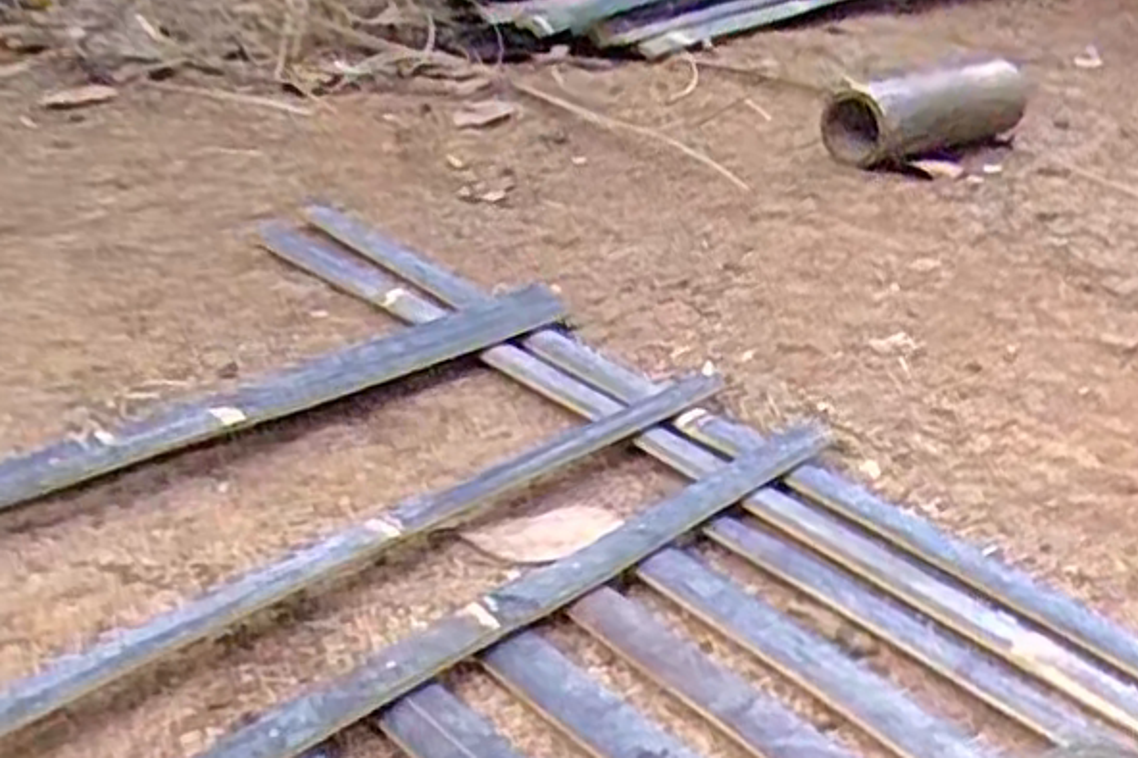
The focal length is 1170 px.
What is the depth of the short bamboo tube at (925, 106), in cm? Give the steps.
Endpoints: (820, 133), (1030, 93)
Actual size ≈ 26.6 cm
Size in pixels = sqrt((1030 - 820)^2 + (133 - 93)^2) = 214 px
Distance = focal length * actual size / size in pixels = 1170 * 26.6 / 214 = 145.4 cm
